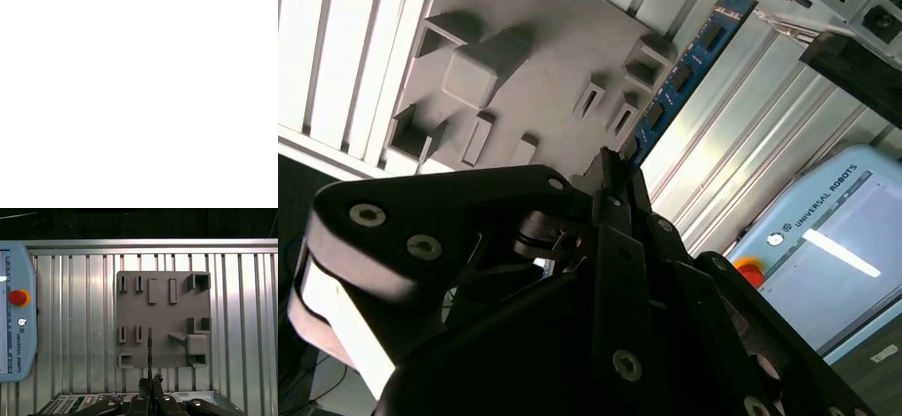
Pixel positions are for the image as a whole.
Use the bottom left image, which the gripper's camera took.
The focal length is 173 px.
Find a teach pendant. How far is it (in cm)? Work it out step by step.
Position in the image: (17, 338)
Edges: (18, 242), (18, 382)
Size in the image = 382 − 242 = 140 px
Physical size ≈ 29.2 cm
Depth = focal length × physical size ÷ size in the image = 173 × 29.2 ÷ 140 = 36.1 cm
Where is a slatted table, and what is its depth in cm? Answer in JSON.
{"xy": [78, 316], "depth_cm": 38.6}
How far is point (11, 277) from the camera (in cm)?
35.5
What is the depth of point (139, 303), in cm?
38.4
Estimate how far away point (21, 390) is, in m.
0.376
